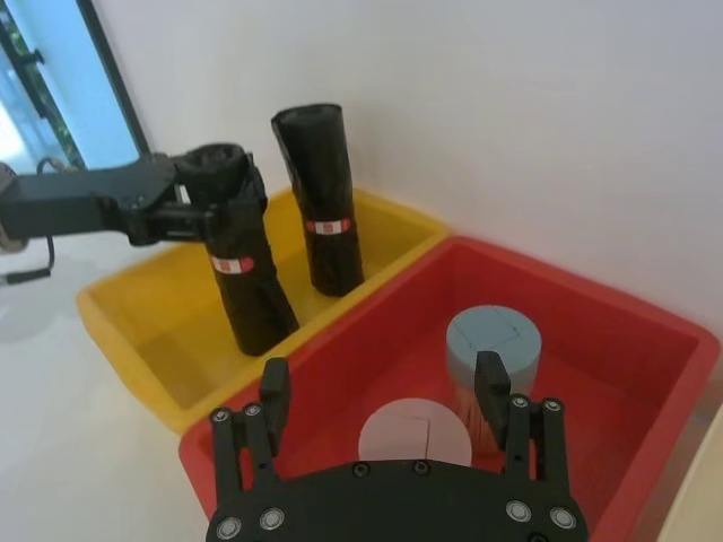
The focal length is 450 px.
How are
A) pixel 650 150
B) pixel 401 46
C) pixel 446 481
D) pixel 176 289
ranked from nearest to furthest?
1. pixel 446 481
2. pixel 650 150
3. pixel 401 46
4. pixel 176 289

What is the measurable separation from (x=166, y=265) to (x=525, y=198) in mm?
285

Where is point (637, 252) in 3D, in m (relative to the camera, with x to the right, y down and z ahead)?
(0.165, -0.011, 0.266)

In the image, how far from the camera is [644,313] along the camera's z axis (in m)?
0.263

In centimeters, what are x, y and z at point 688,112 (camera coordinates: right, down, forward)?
(15.7, -7.7, 21.3)

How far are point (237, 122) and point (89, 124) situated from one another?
2.567 feet

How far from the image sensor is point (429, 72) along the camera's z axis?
1.021ft

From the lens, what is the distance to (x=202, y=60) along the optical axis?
1.671ft

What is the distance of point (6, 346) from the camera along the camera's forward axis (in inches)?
15.29

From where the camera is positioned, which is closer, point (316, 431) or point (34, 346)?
point (316, 431)

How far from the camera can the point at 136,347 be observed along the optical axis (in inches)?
14.48

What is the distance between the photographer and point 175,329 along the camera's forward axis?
0.384 m

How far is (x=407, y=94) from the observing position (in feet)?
1.097

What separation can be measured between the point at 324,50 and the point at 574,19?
208mm

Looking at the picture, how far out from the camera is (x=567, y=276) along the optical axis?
0.298 meters

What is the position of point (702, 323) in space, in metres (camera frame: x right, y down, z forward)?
(0.197, 0.031, 0.256)

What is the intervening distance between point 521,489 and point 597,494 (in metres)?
0.178

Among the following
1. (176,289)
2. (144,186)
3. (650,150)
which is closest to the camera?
(650,150)

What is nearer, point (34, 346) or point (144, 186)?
point (144, 186)

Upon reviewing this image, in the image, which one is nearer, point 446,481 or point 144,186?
point 446,481

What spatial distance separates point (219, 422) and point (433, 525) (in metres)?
0.079

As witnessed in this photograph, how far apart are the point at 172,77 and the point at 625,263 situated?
22.80 inches

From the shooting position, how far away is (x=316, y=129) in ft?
1.015
